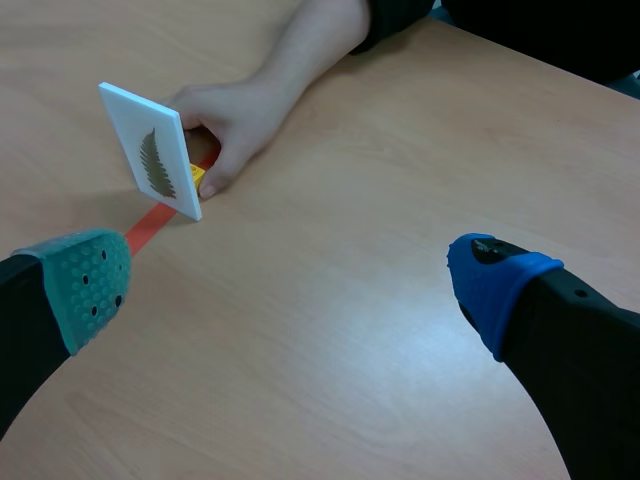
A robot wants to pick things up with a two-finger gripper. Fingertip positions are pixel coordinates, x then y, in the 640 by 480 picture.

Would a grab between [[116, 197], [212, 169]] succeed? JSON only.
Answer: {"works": false, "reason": "misses"}

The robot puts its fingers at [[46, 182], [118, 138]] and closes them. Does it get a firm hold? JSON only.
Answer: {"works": false, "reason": "misses"}

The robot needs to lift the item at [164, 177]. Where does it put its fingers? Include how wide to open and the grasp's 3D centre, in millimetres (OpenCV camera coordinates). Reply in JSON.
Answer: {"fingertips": [[101, 110], [198, 156]], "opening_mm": 87, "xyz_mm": [-128, -76, 280]}

